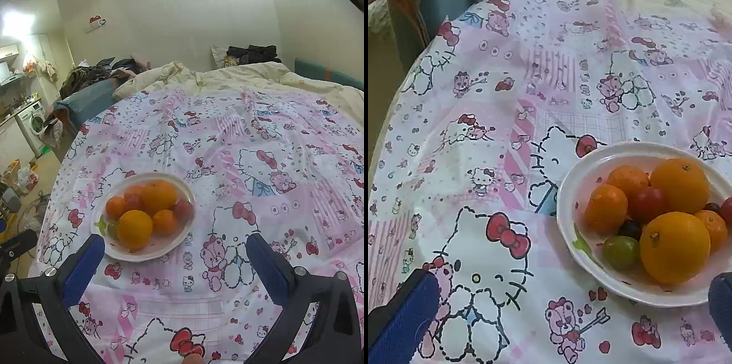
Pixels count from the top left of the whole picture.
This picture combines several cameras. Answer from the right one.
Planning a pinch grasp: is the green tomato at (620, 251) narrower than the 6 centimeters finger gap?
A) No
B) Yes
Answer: B)
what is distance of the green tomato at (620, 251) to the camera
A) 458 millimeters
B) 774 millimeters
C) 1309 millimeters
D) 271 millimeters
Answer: D)
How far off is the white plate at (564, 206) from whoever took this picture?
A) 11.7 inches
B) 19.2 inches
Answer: A)
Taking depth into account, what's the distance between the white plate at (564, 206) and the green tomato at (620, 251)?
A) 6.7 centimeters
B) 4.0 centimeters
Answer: A)
